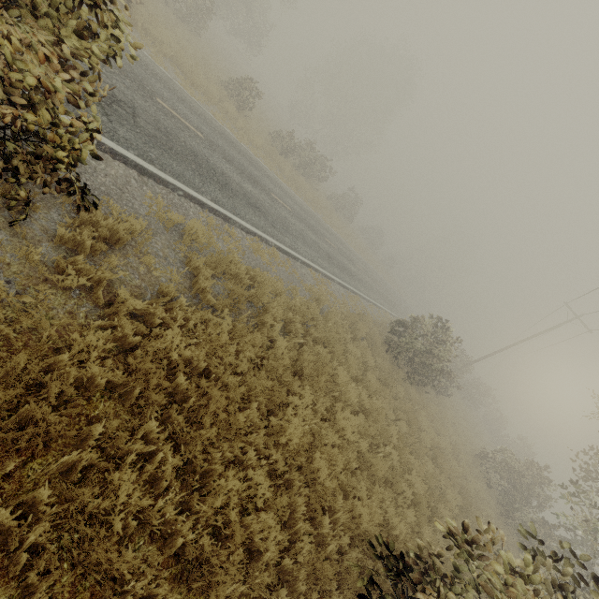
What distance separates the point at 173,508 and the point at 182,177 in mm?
6912

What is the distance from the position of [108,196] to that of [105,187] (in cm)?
20

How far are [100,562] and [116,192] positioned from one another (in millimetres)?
5304

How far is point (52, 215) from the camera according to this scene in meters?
4.06

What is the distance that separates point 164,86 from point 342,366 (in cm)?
1076

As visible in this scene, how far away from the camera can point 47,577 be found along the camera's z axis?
2.24m

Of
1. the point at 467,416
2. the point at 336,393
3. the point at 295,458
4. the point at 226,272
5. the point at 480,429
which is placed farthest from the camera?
the point at 480,429

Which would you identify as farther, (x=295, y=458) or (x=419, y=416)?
(x=419, y=416)

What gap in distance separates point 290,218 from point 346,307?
4979 mm

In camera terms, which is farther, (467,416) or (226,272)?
(467,416)

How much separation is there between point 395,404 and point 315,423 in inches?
261

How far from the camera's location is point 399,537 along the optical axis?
6086 mm

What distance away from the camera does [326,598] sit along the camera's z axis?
3.97 metres

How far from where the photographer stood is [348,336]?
11.1 m

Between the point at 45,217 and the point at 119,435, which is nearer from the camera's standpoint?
the point at 119,435

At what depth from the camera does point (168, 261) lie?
5527 mm

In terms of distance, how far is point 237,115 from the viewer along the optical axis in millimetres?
17844

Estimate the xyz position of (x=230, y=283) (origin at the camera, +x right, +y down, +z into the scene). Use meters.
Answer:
(-1.57, -0.37, 6.84)

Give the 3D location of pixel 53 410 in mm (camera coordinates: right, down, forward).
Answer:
(-2501, 1129, 3049)

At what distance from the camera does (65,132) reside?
10.1 feet

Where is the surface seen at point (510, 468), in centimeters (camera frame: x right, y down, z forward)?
(1183, 947, 1678)

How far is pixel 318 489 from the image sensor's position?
5254 millimetres

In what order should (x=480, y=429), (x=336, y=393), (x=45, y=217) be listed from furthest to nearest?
(x=480, y=429), (x=336, y=393), (x=45, y=217)
